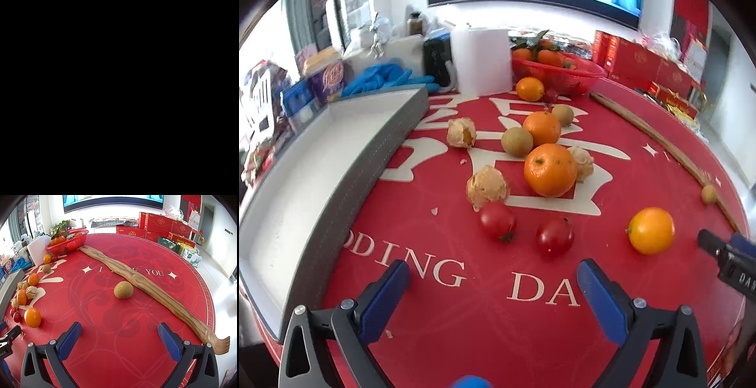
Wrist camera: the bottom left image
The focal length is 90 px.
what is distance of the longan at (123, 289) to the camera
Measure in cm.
12.3
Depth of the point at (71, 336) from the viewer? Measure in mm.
79
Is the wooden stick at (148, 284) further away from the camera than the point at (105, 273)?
no
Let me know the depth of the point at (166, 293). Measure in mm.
136
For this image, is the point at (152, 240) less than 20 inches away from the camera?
no
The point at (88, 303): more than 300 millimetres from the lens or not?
no
